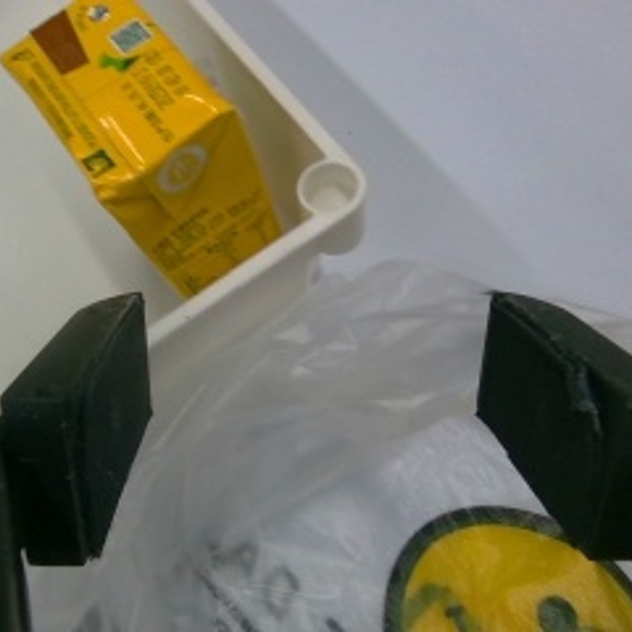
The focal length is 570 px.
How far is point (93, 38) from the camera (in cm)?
15.1
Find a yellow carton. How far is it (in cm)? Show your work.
Position in the image: (146, 125)
Endpoints: (91, 179), (213, 92)
Size in pixels = √((213 - 91)² + (179 - 92)²) = 150 px
Physical size ≈ 3.6 cm
Distance from the camera = focal length · physical size / size in pixels = 570 · 3.6 / 150 = 13.7 cm
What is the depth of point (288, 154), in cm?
18.3
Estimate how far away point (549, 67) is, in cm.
24.9
